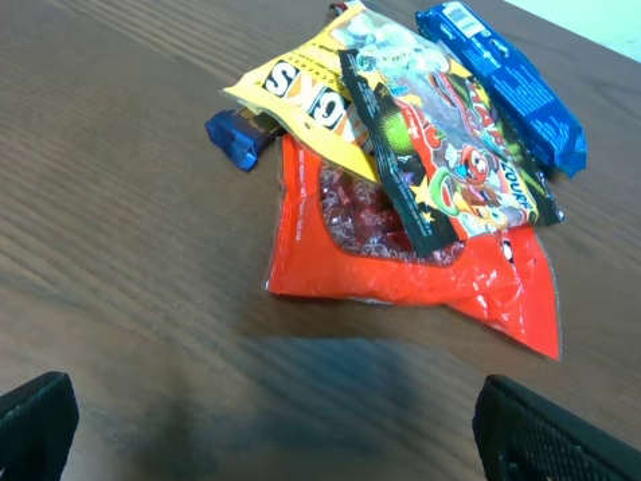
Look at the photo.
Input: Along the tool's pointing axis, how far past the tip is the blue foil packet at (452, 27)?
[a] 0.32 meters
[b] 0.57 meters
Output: a
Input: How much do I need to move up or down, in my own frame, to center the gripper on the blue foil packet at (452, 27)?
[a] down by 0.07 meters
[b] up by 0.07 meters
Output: b
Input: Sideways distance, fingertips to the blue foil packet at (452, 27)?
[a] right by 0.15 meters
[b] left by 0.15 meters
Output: a
